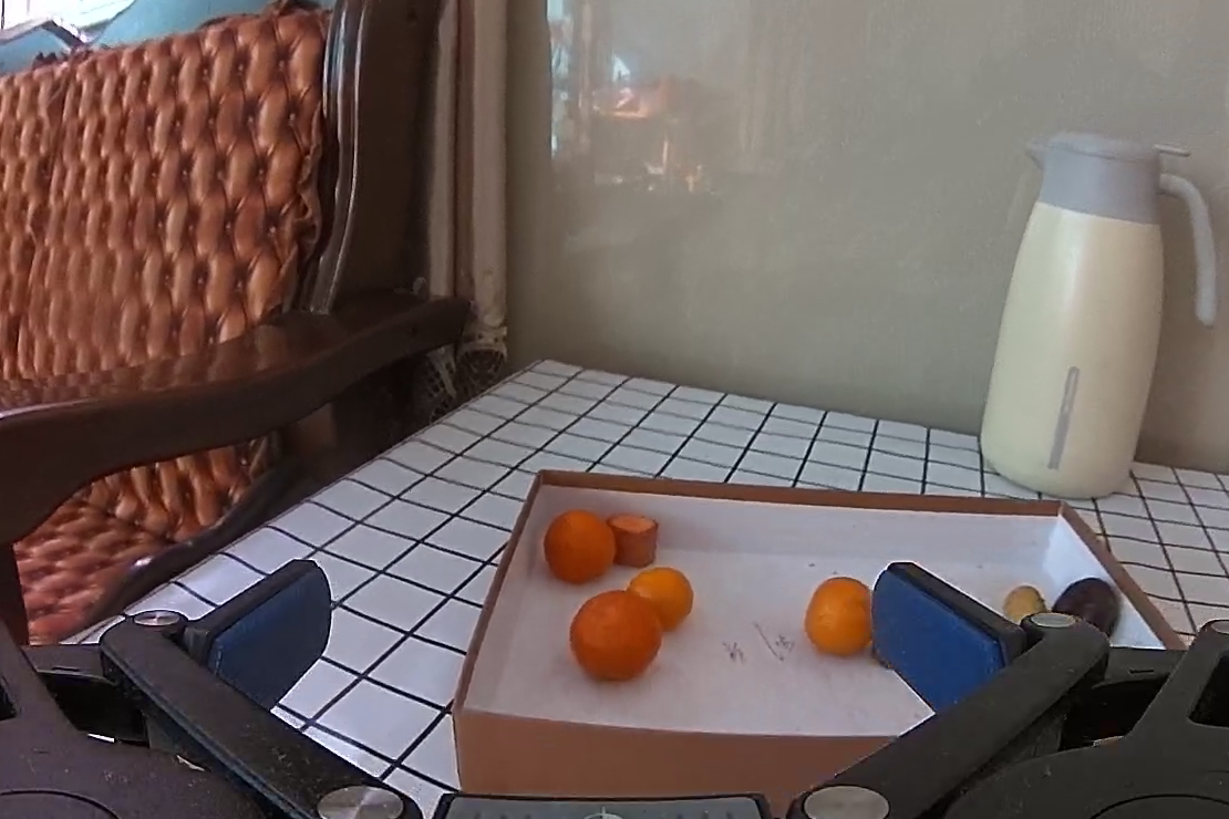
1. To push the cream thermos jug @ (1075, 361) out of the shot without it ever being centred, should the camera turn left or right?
left
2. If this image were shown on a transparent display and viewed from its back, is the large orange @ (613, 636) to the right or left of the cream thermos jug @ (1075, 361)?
right
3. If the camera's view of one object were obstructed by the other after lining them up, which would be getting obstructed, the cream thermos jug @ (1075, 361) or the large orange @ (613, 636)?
the cream thermos jug
